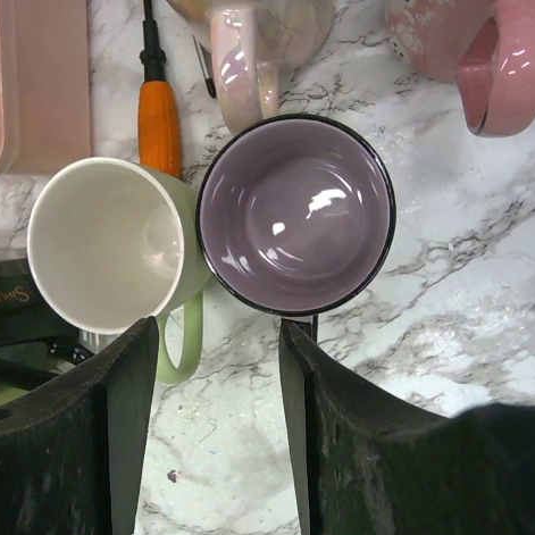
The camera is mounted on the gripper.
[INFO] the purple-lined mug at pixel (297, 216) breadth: 8.8cm
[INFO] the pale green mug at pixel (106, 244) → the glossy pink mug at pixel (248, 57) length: 12.7cm
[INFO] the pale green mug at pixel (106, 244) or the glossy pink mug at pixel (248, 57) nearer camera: the glossy pink mug
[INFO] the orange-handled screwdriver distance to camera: 27.3cm
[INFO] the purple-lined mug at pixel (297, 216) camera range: 27.5cm
